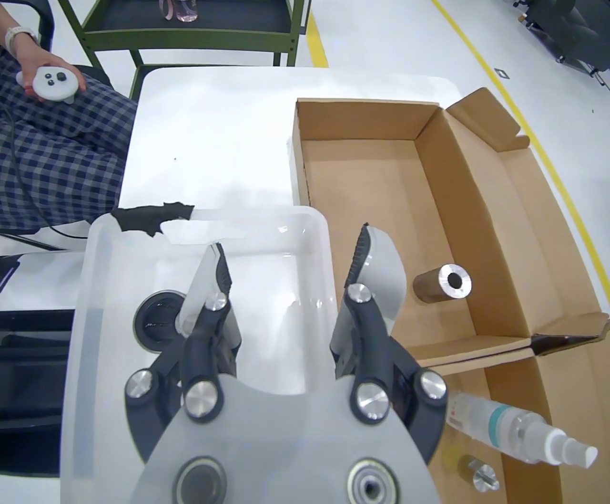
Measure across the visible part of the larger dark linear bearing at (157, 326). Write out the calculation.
Physical size ≈ 4.9 cm
Endpoints: (156, 352), (160, 292)
Size in pixels = √((160 - 156)² + (352 - 292)²) = 60 px
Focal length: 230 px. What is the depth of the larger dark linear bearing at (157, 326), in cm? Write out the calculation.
Distance = focal length × physical size / size in pixels = 230 × 4.9 / 60 = 18.8 cm
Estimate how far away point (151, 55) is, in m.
1.11
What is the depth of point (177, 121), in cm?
34.5
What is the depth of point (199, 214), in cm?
19.3
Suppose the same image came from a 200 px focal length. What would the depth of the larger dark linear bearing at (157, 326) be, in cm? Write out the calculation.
Distance = focal length × physical size / size in pixels = 200 × 4.9 / 60 = 16.3 cm
